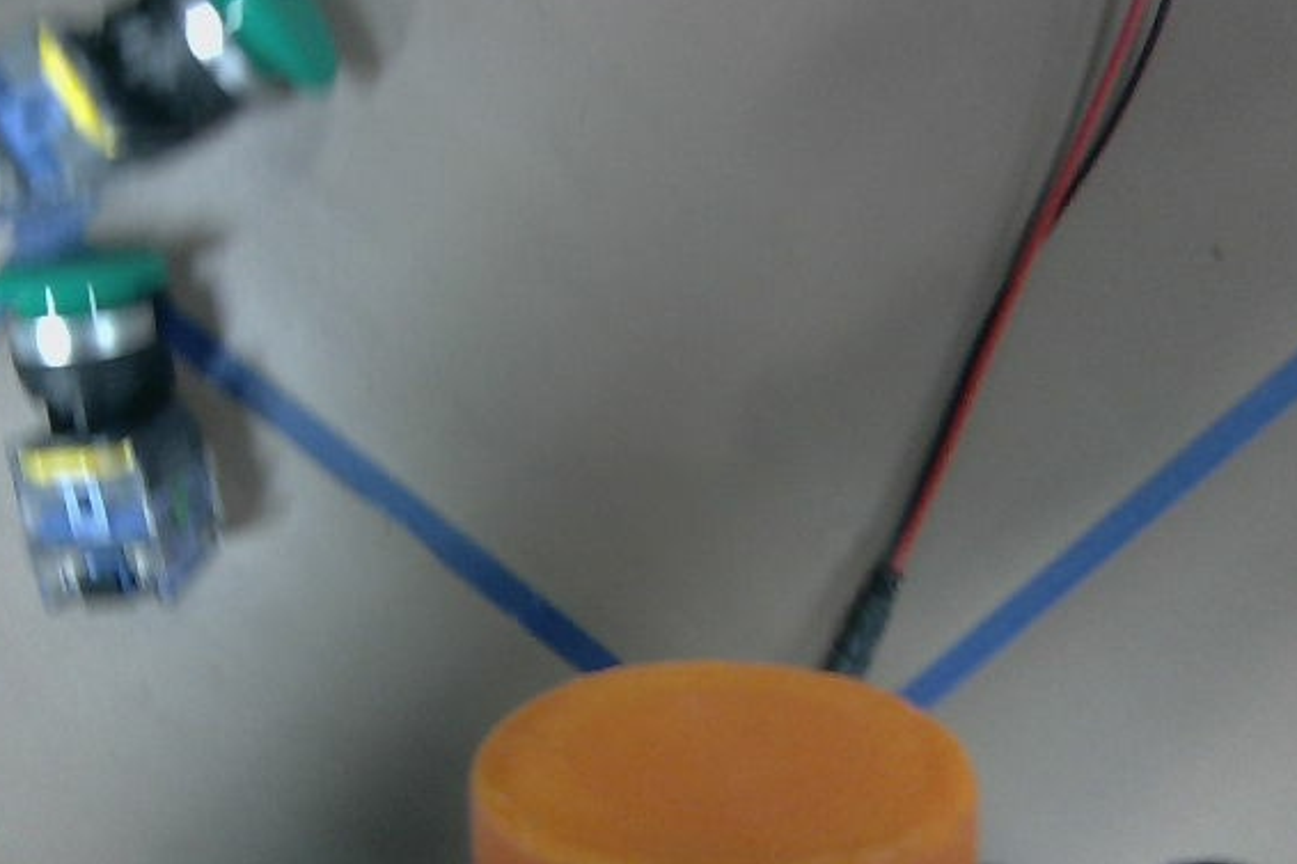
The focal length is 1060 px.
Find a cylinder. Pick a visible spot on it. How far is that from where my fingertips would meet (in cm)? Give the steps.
Where the fingertips would meet: at (679, 811), depth ~ 16.0 cm
Cylinder: at (686, 817), depth ~ 10.9 cm
Forward = object depth - fingertip depth = 10.9 - 16.0 = -5.1 cm
Right of the fingertips ~ -0.3 cm
Down from the fingertips ~ -1.8 cm
Straight-line distance = sqrt(forward**2 + right**2 + down**2) = sqrt((-5.1)**2 + (-0.3)**2 + (-1.8)**2) = 5.4 cm
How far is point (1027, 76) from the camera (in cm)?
23.2
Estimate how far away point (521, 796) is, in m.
0.11
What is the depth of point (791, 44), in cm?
23.0
